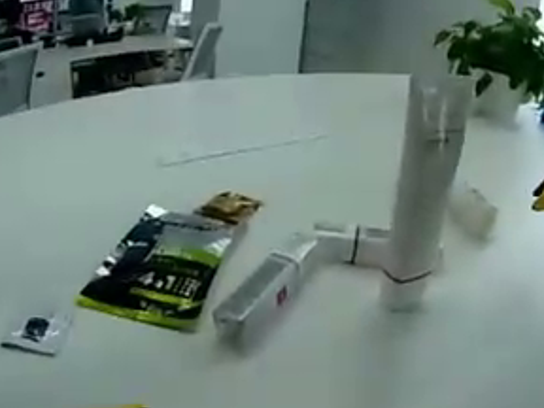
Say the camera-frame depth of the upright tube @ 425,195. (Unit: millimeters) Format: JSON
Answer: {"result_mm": 257}
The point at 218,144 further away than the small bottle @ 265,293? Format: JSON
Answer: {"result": true}
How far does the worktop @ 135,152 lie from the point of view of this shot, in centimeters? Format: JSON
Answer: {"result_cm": 62.1}
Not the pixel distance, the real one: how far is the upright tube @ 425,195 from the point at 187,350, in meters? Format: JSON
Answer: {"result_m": 0.201}
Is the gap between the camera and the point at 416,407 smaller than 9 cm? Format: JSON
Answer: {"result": false}
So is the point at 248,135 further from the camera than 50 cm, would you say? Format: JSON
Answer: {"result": true}
